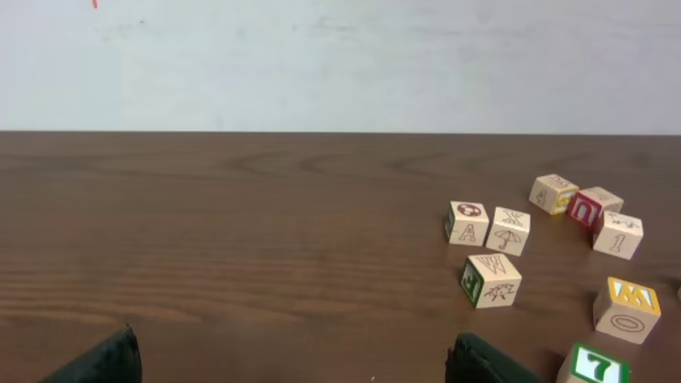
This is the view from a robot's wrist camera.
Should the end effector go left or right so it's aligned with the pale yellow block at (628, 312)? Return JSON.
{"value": "right"}
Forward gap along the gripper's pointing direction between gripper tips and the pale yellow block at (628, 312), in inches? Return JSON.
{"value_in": 7}
